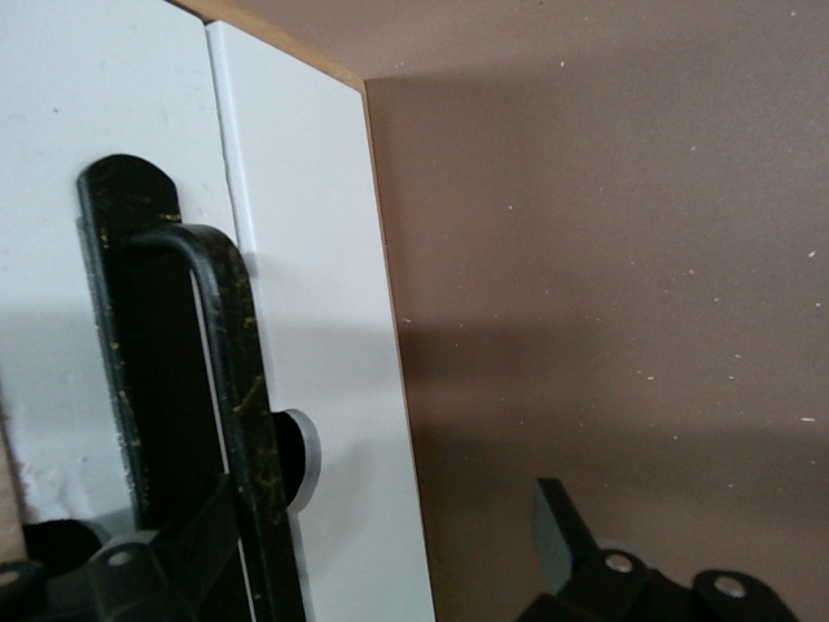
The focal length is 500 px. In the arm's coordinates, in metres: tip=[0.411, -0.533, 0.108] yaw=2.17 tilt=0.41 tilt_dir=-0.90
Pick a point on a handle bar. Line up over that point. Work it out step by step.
Handle bar: pixel (223, 376)
Going straight down, the gripper lands at: (486, 406)
Offset right in the picture ≈ -0.022 m
Offset up in the picture ≈ 0.053 m
Picture right, in the arm's axes = (cos(yaw), sin(yaw)) = (cos(2.17), sin(2.17)) = (-0.564, 0.826)
Picture up, in the arm's axes = (-sin(yaw), cos(yaw)) = (-0.826, -0.564)
Move = offset right × picture right + offset up × picture up = -0.022 × (-0.564, 0.826) + 0.053 × (-0.826, -0.564) = (-0.031, -0.048) m
New position = tip + move = (0.411, -0.533) + (-0.031, -0.048) = (0.380, -0.581) m
Length of the move = √((-0.031)² + (-0.048)²) = 0.057 m
Lined up before moving (within 0.02 m)? 0.057 ≥ 0.02, so no
